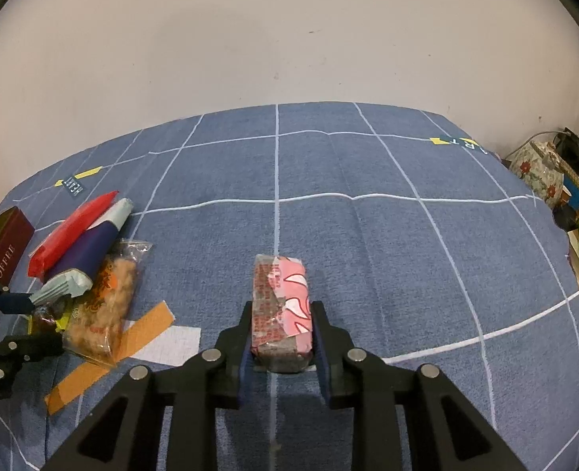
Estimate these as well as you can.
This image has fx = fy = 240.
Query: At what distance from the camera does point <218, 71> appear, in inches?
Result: 12.4 inches.
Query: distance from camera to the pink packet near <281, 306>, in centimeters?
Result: 9.9 centimeters.
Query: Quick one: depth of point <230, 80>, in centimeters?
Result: 32.8 centimeters.
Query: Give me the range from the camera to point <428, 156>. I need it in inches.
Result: 9.4 inches.
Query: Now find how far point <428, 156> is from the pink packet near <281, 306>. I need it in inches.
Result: 9.7 inches.
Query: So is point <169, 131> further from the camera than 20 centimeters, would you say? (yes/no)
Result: Yes.
